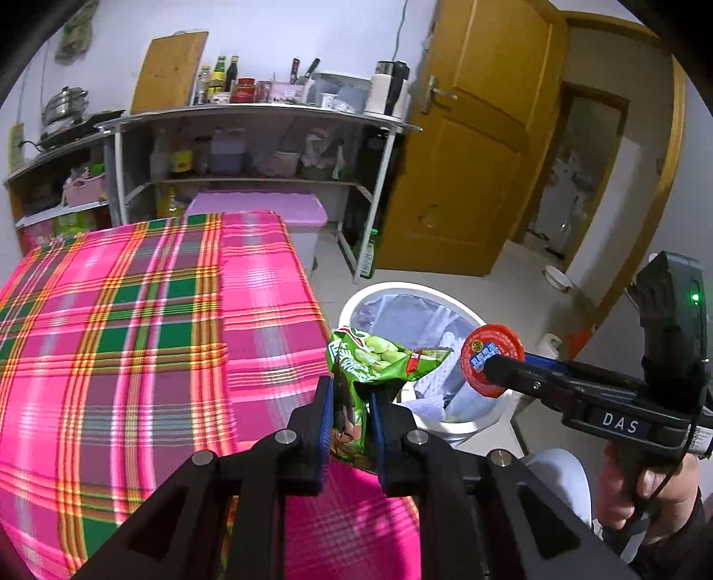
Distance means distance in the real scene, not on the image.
Operator: How distant is pixel (320, 456) from pixel (358, 316)?
Robot: approximately 0.302 m
Operator: How far is pixel (248, 101) to pixel (324, 412)?
Robot: approximately 1.275 m
Operator: At what distance from the camera does pixel (176, 200) appear?
Robot: approximately 1.018 m
Operator: I'm checking: pixel (248, 101) further than 0.5 m from the camera? Write 1 for yes and 0 for no.
Robot: 1
Operator: Do you think pixel (202, 176) or pixel (324, 412) is closer to the camera?
Robot: pixel (324, 412)
Operator: Has pixel (320, 456) got more than 0.1 m of space between it and the camera? Write 1 for yes and 0 for no.
Robot: 0
Operator: Is pixel (358, 316) further back in the scene than pixel (230, 213)? Write 1 for yes and 0 for no.
Robot: 0
Operator: distance from pixel (176, 200) to pixel (230, 213)?
Robot: approximately 0.922 m
